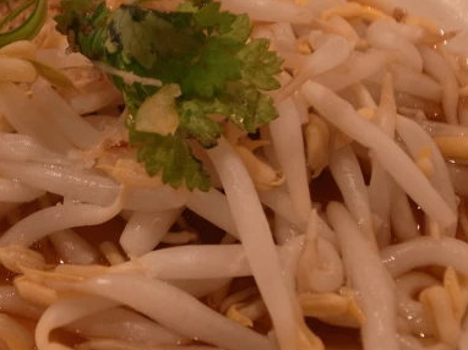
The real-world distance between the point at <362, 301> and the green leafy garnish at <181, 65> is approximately 0.059 meters.
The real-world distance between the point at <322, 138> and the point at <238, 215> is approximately 0.029 meters.
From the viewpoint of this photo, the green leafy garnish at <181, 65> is 0.188 meters away.
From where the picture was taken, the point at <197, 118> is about 0.186 meters away.
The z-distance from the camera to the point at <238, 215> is 0.195 meters.
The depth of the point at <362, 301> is 0.195 meters.
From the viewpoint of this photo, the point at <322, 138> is 0.209 meters away.
